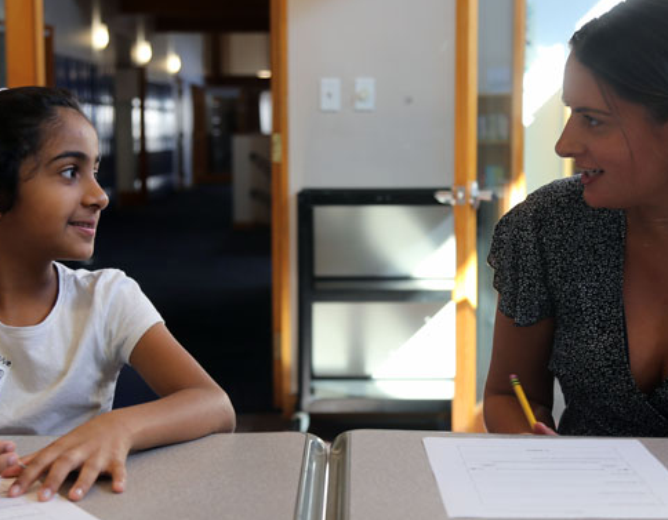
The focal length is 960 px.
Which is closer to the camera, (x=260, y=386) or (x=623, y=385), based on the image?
(x=623, y=385)

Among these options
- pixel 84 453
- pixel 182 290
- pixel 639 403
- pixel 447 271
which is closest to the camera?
pixel 84 453

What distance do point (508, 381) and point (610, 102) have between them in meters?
0.47

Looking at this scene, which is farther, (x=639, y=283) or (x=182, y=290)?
(x=182, y=290)

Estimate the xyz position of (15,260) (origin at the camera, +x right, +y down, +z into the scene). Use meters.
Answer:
(-0.50, 0.00, 1.52)

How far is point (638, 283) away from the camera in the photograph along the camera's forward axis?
1.46 metres

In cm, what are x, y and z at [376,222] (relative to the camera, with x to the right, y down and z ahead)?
(17, -15, 391)

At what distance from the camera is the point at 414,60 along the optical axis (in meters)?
3.85

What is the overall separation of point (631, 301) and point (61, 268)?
92 centimetres

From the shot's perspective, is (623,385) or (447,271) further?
(447,271)

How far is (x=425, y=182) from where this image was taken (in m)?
3.91

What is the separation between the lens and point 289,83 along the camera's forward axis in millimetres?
3865

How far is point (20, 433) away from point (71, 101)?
56 centimetres

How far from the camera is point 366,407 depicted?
3.72 meters

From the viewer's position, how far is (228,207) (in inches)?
559

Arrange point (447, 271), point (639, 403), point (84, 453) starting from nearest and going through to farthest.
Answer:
point (84, 453) < point (639, 403) < point (447, 271)

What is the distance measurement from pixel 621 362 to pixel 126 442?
2.38ft

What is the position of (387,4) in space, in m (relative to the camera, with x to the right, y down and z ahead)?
(0.21, -1.02, 3.84)

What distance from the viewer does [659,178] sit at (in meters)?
1.42

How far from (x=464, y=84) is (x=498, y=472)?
215 centimetres

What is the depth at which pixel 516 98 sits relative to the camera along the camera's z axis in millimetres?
3350

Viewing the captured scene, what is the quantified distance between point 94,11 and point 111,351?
11403 mm

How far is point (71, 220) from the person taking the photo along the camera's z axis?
153 centimetres
